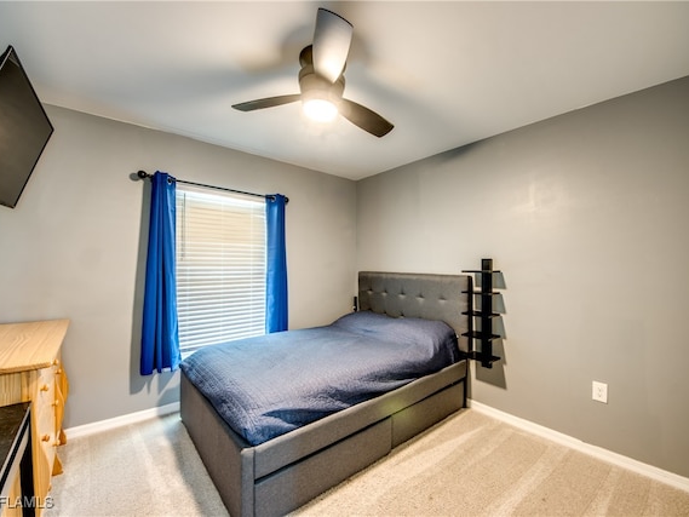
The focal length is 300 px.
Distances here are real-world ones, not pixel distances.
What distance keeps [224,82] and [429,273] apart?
7.76 feet

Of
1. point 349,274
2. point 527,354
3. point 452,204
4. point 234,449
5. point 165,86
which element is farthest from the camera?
point 349,274

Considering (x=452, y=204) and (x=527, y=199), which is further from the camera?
(x=452, y=204)

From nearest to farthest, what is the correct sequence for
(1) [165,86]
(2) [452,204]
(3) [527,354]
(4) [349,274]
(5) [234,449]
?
(5) [234,449], (1) [165,86], (3) [527,354], (2) [452,204], (4) [349,274]

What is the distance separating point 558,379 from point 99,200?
3736 mm

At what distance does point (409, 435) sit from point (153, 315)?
2.19 m

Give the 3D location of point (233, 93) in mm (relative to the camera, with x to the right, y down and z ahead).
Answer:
(-738, -1103, 2067)

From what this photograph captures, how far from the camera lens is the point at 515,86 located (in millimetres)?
1879

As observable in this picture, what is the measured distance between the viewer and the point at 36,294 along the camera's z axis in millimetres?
2207

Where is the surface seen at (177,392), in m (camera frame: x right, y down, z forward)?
(-1.46, 1.19, 2.75)

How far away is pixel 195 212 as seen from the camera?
2.86 m

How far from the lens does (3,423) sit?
123 centimetres

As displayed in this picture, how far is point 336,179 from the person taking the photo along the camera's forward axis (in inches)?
151

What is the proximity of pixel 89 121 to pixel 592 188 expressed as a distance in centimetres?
372

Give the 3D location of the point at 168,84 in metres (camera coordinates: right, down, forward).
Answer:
(-1.10, -1.10, 1.97)

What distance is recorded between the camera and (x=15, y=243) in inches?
84.4

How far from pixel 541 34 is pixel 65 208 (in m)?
3.20

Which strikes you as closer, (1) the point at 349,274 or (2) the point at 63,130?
(2) the point at 63,130

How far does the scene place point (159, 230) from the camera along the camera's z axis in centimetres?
254

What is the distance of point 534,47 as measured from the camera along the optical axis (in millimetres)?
1539

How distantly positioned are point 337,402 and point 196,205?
2.17 meters

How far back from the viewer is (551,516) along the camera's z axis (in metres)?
1.51
